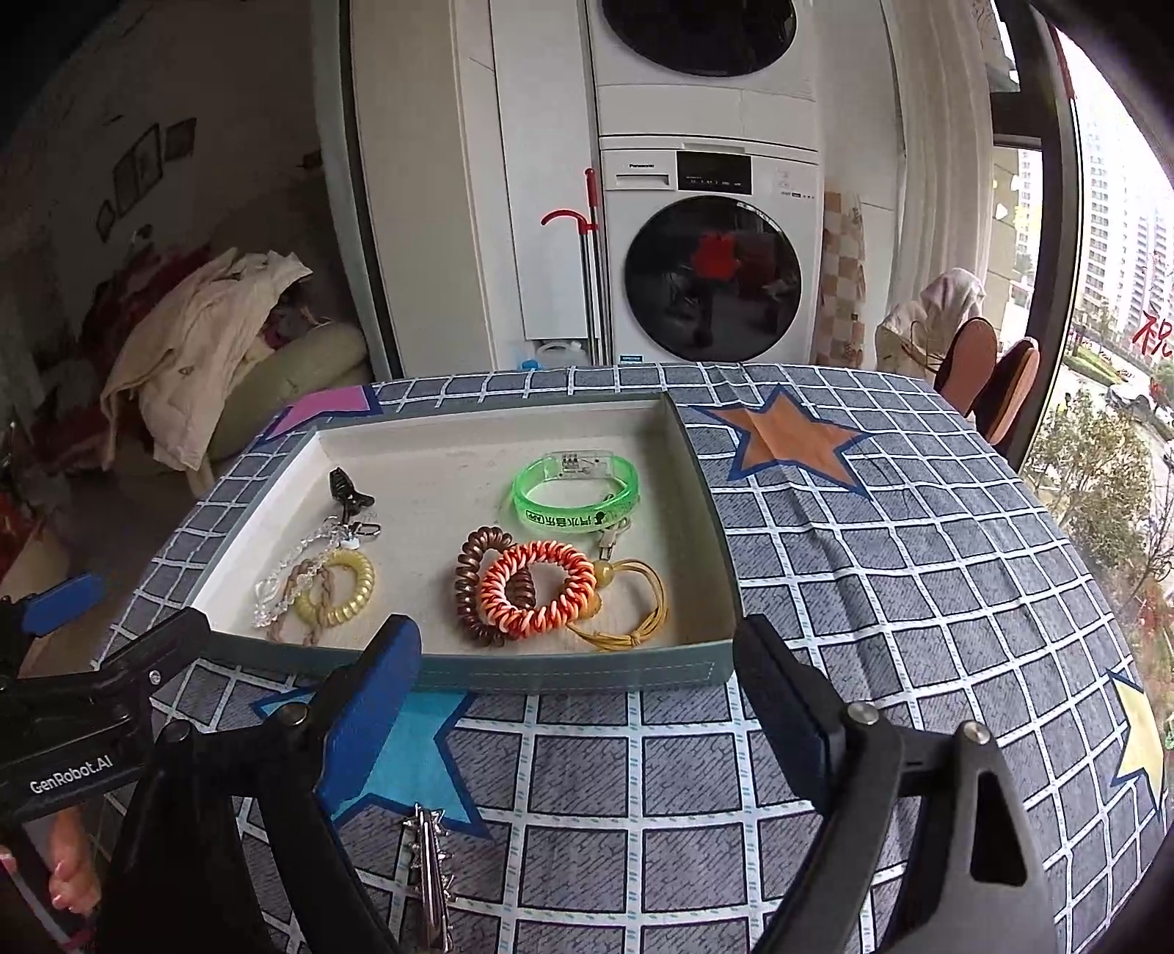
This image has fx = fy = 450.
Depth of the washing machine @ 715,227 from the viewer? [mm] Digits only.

989

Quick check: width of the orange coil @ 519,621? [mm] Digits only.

54

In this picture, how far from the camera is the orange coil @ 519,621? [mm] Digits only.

187

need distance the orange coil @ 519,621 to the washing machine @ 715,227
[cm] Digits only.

118.1

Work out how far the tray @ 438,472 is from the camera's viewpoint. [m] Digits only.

0.318

